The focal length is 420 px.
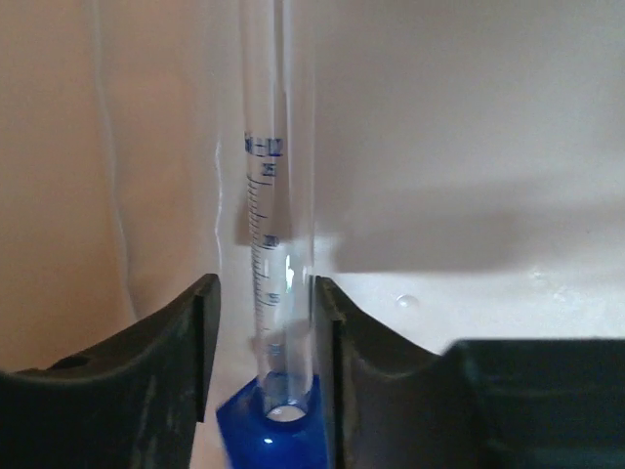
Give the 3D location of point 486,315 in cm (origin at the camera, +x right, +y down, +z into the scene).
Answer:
(6.2, 2.9, 15.5)

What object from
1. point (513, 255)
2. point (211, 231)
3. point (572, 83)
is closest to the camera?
point (572, 83)

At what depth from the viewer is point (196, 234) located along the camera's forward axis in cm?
16.7

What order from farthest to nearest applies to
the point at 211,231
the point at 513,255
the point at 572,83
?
the point at 211,231
the point at 513,255
the point at 572,83

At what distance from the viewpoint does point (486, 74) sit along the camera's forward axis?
11.7 cm

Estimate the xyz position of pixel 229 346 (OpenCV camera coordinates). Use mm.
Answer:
(-37, 50, 186)

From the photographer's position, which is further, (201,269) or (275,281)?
(201,269)

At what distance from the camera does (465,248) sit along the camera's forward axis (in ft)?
0.472

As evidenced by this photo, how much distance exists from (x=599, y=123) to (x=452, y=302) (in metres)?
0.071

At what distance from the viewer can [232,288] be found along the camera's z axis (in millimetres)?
172

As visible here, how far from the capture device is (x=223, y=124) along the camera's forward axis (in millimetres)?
142

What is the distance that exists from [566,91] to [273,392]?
0.131 metres

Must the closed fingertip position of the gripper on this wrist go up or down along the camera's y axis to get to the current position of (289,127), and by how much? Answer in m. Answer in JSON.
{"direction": "up", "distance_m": 0.051}

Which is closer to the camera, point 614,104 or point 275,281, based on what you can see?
point 614,104

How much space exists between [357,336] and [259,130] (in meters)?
0.073

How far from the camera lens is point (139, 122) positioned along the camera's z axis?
0.149 metres

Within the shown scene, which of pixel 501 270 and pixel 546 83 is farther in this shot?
pixel 501 270

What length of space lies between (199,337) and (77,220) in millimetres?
94

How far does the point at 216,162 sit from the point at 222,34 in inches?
1.66

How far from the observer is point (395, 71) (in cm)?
12.1

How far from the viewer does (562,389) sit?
3.4cm

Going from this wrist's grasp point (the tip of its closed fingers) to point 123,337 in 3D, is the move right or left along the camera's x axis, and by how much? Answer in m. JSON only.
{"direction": "left", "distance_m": 0.025}

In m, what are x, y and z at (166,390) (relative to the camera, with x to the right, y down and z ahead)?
(-0.031, 0.033, 0.089)

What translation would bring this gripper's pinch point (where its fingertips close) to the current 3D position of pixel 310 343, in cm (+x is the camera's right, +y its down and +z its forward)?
(1.5, 2.2, 0.8)

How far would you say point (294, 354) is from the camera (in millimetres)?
153

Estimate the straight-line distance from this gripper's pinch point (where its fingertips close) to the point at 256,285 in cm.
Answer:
0.4

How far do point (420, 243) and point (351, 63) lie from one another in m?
0.063
